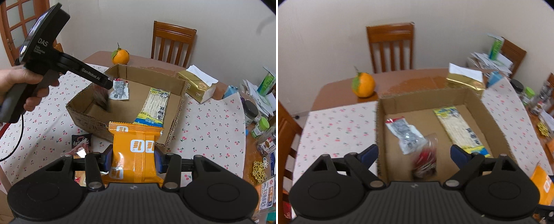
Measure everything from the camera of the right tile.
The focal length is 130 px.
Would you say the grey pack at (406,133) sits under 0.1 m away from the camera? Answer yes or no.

No

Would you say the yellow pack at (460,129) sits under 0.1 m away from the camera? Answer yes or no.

No

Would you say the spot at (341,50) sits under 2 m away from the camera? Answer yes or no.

Yes

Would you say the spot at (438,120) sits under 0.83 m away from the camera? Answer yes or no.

Yes

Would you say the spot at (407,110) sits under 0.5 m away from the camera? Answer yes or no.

Yes

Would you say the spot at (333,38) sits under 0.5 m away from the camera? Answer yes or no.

No

